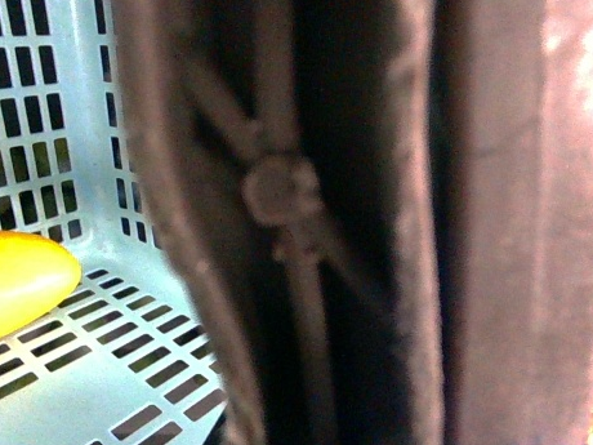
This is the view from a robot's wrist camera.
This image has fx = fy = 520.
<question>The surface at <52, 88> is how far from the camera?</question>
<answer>Estimated at 0.291 meters.</answer>
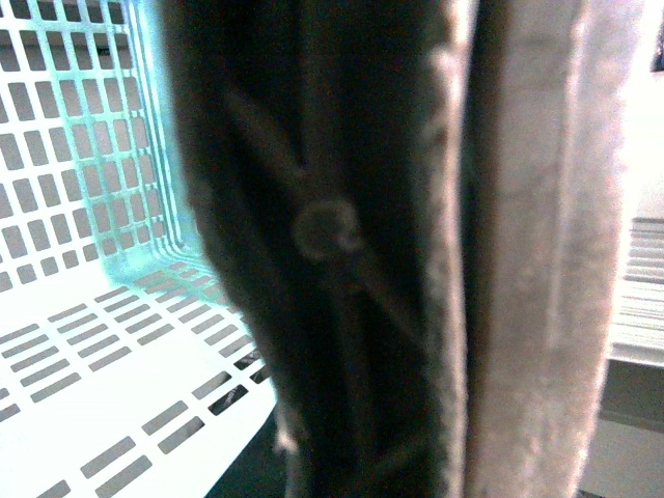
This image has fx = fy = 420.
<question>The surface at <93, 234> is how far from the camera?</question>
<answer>Estimated at 0.291 meters.</answer>
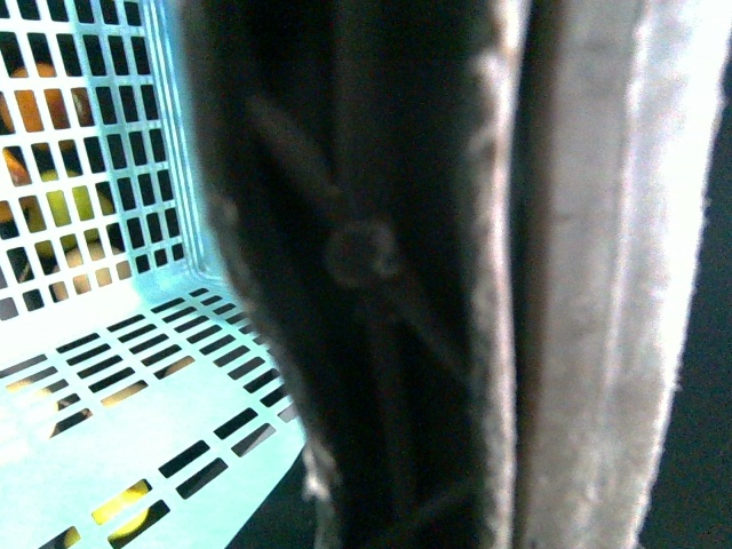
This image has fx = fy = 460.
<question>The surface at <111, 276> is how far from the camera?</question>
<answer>Estimated at 0.297 meters.</answer>
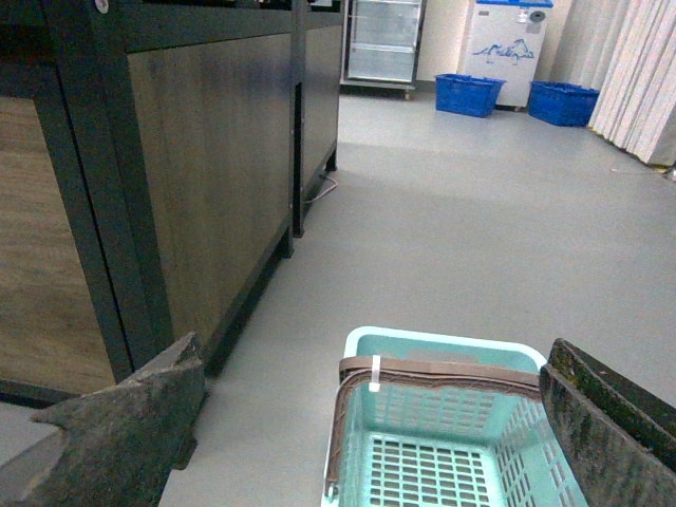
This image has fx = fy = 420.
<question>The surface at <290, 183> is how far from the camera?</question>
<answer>Estimated at 1.134 meters.</answer>
